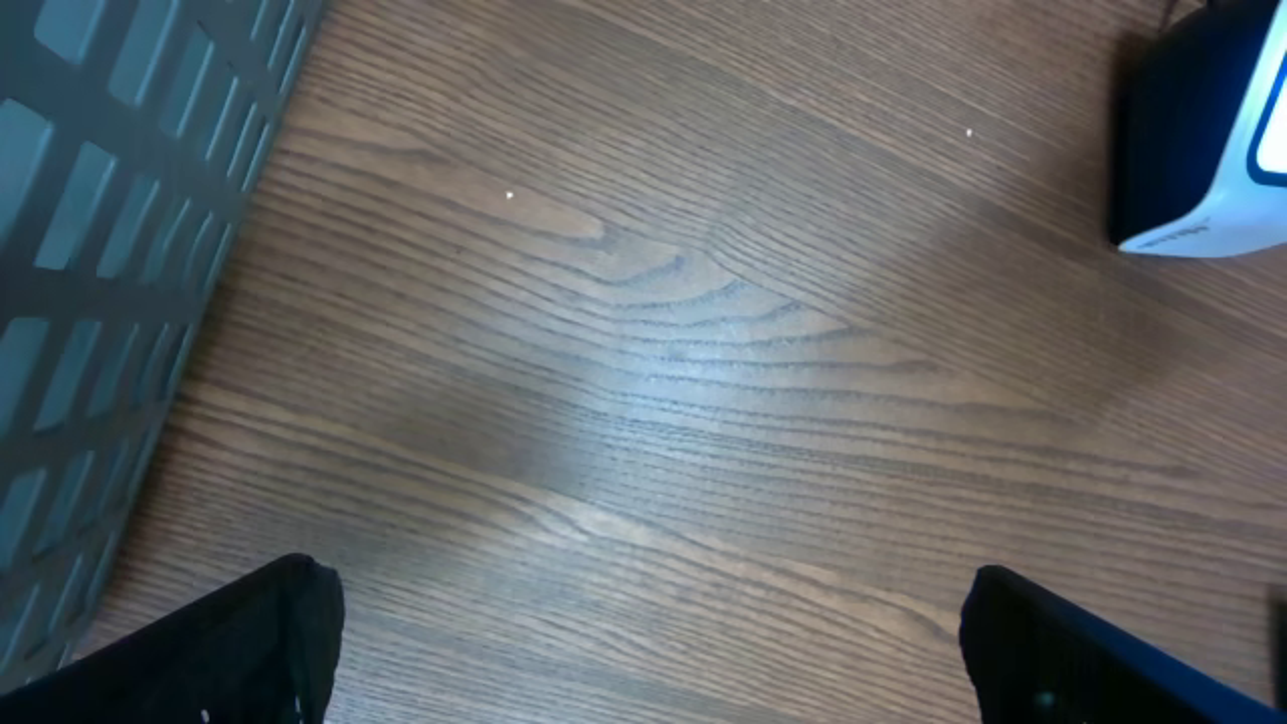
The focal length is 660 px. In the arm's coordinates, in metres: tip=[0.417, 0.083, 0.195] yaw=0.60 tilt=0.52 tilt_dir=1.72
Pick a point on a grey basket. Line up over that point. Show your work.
Grey basket: at (145, 81)
Going straight down, the gripper lands at: (534, 442)
Gap right in the image ≈ -0.092 m
Gap up in the image ≈ 0.093 m
Image right, in the arm's axes = (cos(yaw), sin(yaw)) = (cos(0.60), sin(0.60)) = (0.825, 0.565)
Image up, in the arm's axes = (-sin(yaw), cos(yaw)) = (-0.565, 0.825)
Move = gap right * image right + gap up * image up = -0.092 * (0.825, 0.565) + 0.093 * (-0.565, 0.825) = (-0.128, 0.025) m
New position = tip + move = (0.417, 0.083) + (-0.128, 0.025) = (0.289, 0.108) m
Distance to move = sqrt((-0.128)^2 + 0.025^2) = 0.130 m
Already lined up (within 0.02 m)? 0.130 >= 0.02, so no
